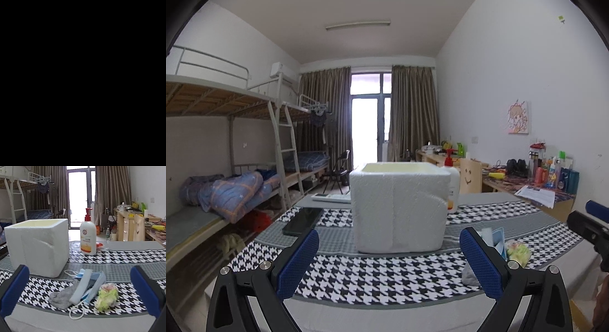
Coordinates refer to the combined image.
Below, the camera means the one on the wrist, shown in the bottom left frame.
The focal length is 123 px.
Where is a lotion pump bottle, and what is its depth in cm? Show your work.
Location: (88, 238)
Edges: (87, 208), (88, 254)
Size in pixels = sqrt((88 - 87)**2 + (254 - 208)**2) = 46 px
Actual size ~ 19.2 cm
Depth = focal length * actual size / size in pixels = 123 * 19.2 / 46 = 51.3 cm
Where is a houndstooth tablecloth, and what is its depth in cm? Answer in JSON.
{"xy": [129, 256], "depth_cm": 46.9}
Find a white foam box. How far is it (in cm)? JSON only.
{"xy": [39, 247], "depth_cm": 32.7}
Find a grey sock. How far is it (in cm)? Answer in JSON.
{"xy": [62, 296], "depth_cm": 24.9}
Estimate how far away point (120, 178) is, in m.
3.33
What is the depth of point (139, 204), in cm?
261.8
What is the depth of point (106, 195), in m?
3.49
